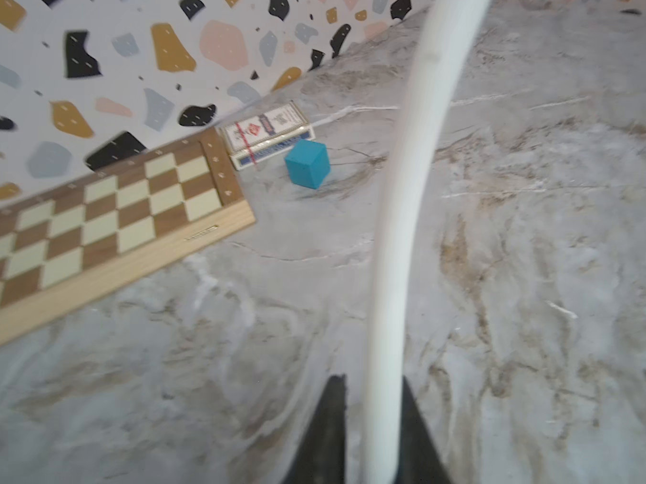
Would you say the blue cube near (307, 164) is wider than 27 mm? Write 1 for yes and 0 for no.
1
Looking through the camera, how would the blue cube near (307, 164) have to move, left/right, up/down and forward/back, to end up at the card box near (267, 135)? (Unit: mm) Count right and down and forward as positive.
-51, -34, 48
